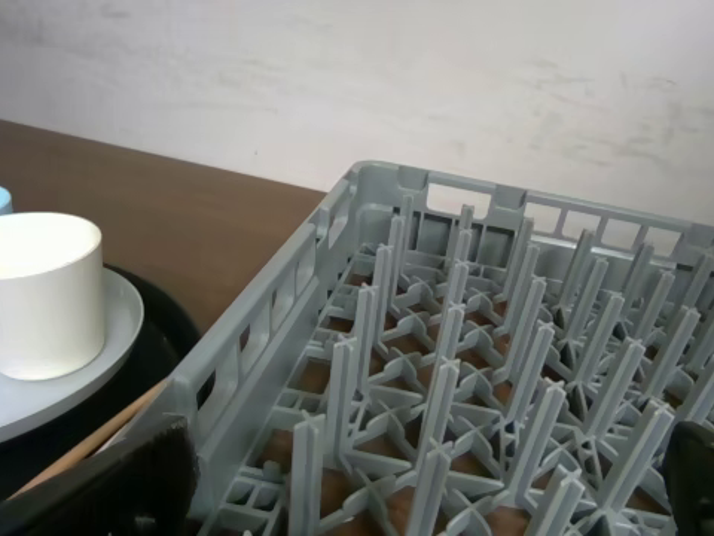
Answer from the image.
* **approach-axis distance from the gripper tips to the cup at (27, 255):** 20 centimetres
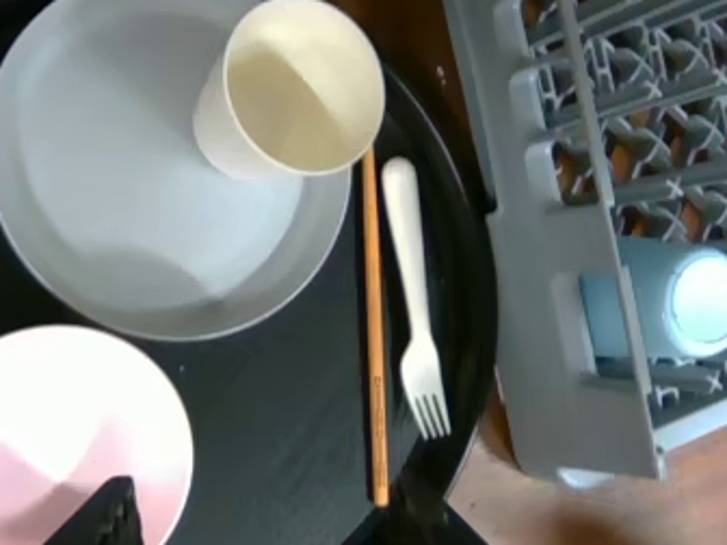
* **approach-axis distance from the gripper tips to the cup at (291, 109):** 28 centimetres
